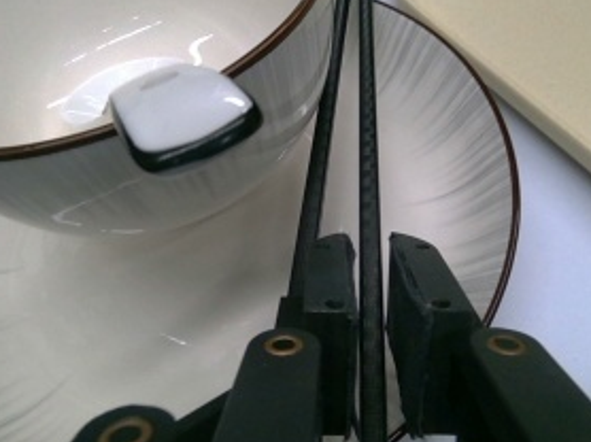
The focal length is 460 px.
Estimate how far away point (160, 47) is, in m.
0.158
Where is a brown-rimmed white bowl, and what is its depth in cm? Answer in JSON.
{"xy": [7, 56], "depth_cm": 13.4}
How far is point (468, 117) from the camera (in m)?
0.137
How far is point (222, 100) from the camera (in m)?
0.061
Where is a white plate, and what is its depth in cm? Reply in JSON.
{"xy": [424, 173], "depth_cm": 14.7}
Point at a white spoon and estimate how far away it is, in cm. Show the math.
Location: (179, 113)
Endpoints: (123, 139), (238, 88)
Span in the image = sqrt((238 - 123)^2 + (139 - 88)^2) = 126 px
Real span: about 1.6 cm
Distance from the camera = focal length * real span / span in the image = 460 * 1.6 / 126 = 5.8 cm
